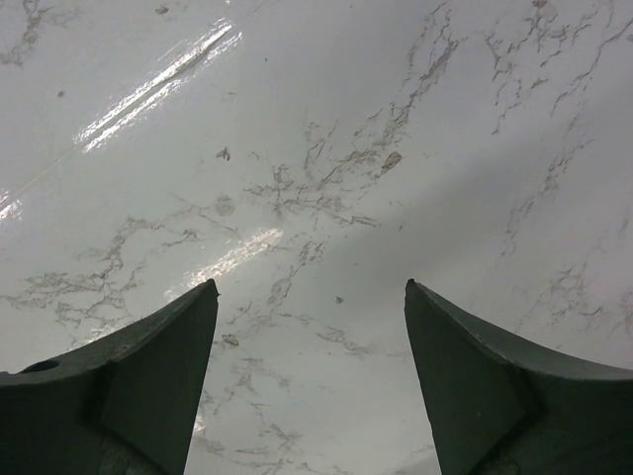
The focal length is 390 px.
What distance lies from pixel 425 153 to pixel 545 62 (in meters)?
0.080

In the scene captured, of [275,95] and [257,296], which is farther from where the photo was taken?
[257,296]

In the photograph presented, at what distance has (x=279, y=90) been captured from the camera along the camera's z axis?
22.4cm

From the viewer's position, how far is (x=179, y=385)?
4.28 inches

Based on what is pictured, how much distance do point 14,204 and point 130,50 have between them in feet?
0.419

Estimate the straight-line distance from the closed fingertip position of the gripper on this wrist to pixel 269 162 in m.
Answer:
0.112

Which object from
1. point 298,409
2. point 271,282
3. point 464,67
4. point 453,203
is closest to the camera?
point 464,67

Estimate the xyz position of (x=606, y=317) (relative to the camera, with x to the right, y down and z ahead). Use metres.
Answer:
(0.195, 0.052, 0.255)

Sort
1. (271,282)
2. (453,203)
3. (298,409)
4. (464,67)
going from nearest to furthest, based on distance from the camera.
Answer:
(464,67) → (453,203) → (271,282) → (298,409)

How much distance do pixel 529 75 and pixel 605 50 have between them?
4.1 centimetres

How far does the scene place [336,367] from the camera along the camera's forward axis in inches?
10.81

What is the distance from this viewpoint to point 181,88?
0.225 metres

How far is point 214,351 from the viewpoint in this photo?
0.275m

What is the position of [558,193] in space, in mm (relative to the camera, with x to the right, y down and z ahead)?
(148, -27, 233)

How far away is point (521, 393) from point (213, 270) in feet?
0.711

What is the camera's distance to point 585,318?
25.6 cm

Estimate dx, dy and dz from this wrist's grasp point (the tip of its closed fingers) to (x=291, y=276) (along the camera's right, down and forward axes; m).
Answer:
(-0.014, 0.004, 0.107)

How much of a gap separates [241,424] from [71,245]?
17.7 centimetres

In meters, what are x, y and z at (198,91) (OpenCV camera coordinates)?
(-0.068, -0.086, 0.226)

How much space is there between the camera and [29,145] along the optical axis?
0.239 meters

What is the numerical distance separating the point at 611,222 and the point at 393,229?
135mm

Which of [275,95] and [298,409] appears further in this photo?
[298,409]

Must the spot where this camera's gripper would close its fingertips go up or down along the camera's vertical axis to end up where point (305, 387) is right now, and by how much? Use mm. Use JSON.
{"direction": "down", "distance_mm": 87}

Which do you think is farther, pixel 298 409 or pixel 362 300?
pixel 298 409

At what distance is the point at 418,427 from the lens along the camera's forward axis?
28.6 centimetres

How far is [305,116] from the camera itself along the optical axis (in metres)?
0.227

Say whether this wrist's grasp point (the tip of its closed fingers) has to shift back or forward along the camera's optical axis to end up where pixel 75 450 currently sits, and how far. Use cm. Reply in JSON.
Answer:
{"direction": "back", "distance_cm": 8.4}
